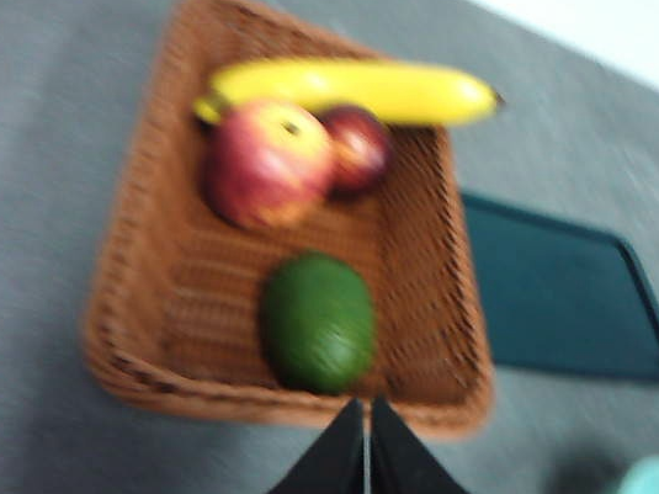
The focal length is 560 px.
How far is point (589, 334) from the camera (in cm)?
45.8
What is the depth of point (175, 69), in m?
0.307
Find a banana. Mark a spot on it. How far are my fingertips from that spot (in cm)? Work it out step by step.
Where the fingertips would meet: pixel (372, 414), depth: about 12.3 cm
Banana: pixel (405, 94), depth: about 37.5 cm
Forward = object depth - fingertip depth = 37.5 - 12.3 = 25.2 cm
Right of the fingertips: about 2.5 cm
Down from the fingertips: about -15.4 cm
Straight-line distance = sqrt(forward^2 + right^2 + down^2) = sqrt(25.2^2 + 2.5^2 + (-15.4)^2) = 29.6 cm
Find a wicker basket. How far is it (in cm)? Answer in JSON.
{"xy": [170, 325], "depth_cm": 28.9}
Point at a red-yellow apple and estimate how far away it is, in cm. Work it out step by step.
Pixel: (269, 174)
Edges: (269, 100), (269, 226)
Span in the image = 226 - 100 = 126 px
True span: about 6.9 cm
Depth = focal length * true span / span in the image = 560 * 6.9 / 126 = 30.7 cm
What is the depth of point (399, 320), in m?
0.347
